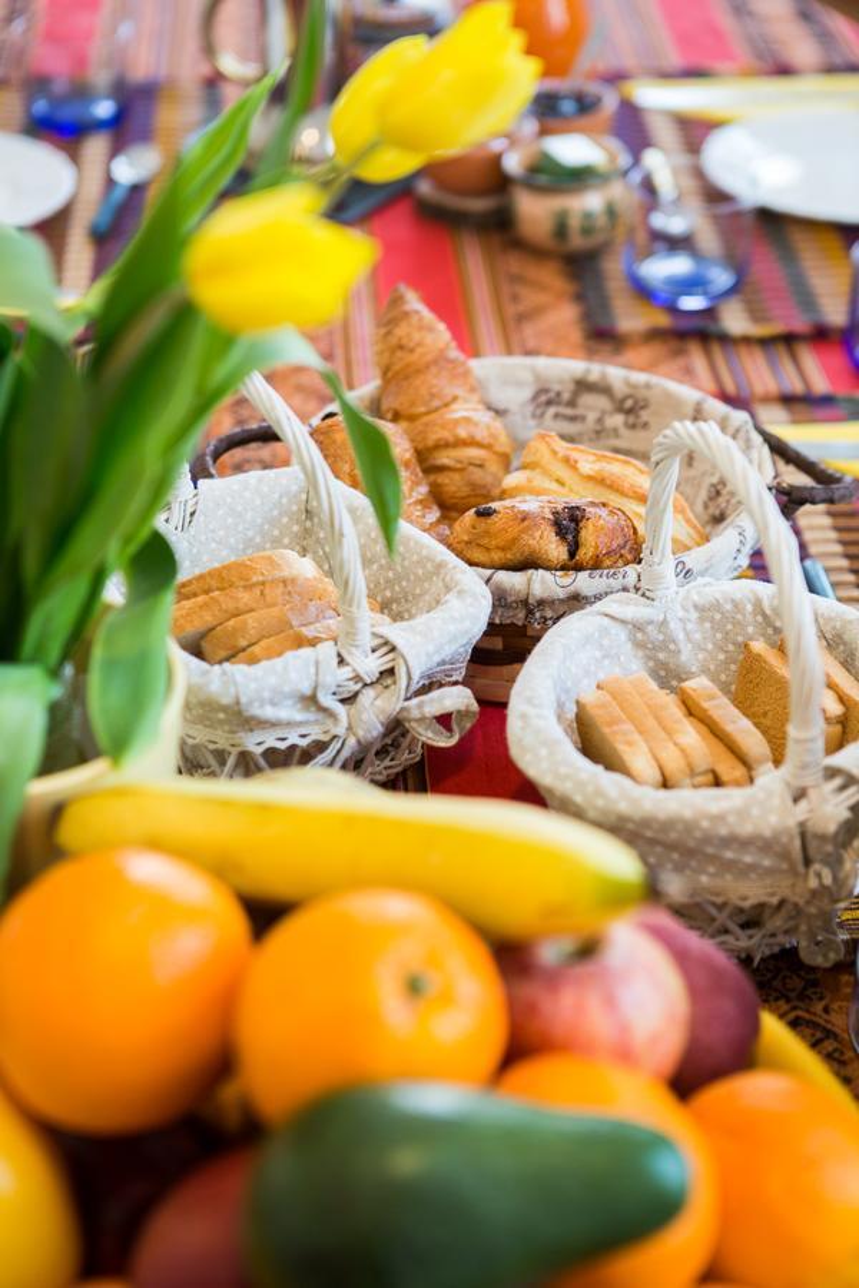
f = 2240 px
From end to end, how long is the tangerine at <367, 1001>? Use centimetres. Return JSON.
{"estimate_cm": 7.7}
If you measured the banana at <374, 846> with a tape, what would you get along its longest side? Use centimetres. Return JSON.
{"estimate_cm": 18.3}
